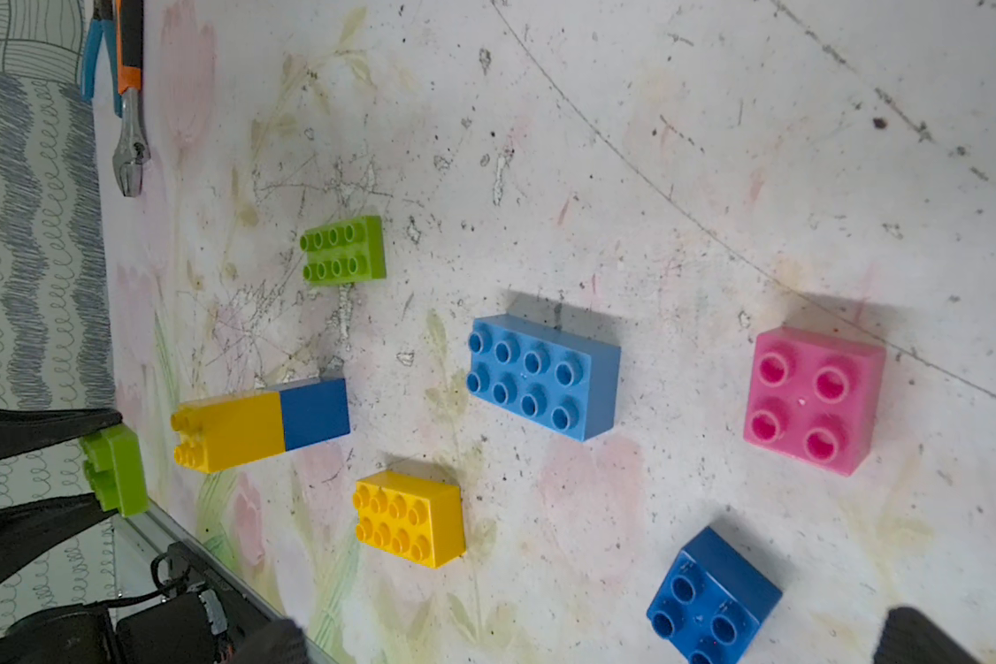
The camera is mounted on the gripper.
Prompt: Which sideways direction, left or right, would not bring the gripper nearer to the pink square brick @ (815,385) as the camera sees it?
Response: Left.

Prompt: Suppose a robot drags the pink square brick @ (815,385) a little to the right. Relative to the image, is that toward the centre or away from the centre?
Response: Away from the centre.

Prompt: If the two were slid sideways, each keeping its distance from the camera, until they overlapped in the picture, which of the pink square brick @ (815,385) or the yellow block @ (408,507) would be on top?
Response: The pink square brick.

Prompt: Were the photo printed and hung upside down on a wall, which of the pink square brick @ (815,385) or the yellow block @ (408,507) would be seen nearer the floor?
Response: The pink square brick.

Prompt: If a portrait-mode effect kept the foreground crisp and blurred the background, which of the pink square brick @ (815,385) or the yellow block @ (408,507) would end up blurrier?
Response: The yellow block.

